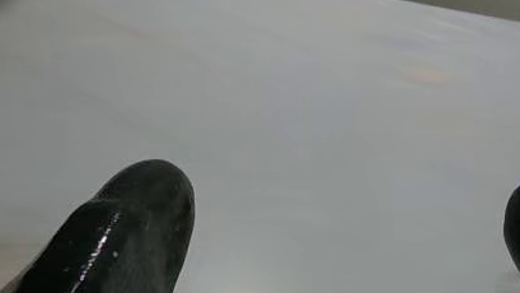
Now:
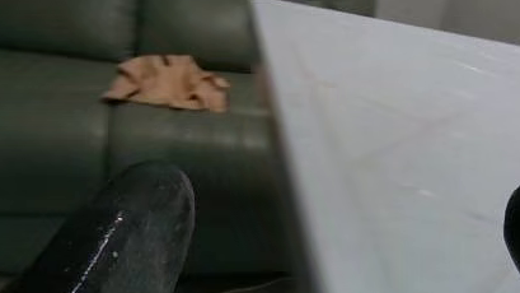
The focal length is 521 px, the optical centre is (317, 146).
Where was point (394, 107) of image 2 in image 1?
[138, 30]
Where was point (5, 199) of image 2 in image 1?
out of view
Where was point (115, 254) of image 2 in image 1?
on the gripper
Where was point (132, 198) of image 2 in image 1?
on the gripper
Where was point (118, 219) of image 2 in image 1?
on the gripper
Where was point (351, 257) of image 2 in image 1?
out of view
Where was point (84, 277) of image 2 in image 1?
on the gripper
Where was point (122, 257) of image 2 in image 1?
on the gripper
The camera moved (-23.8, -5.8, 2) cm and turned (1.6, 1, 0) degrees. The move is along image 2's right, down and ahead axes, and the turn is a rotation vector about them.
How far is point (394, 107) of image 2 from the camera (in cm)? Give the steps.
Same point in image 1: (138, 30)
Lens distortion: small
Without the rotation = (138, 30) rotated by (-1.6, -1, 0) degrees = (129, 45)
Disparity in x = 129 − 394 = -265 px
Pixels from centre = 129 − 317 = -188 px
Depth = (focal length × move right − pixels from centre × move ahead) ÷ disparity = (521 × (-23.8) − (-188) × 2) ÷ (-265) = (-12399.8 − (-376)) ÷ (-265) = -12023.8 ÷ (-265) = 45.4 cm
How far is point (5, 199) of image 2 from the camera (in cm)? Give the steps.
Same point in image 1: out of view, so can't triangulate
Depth by eye ≈ 89.6 cm
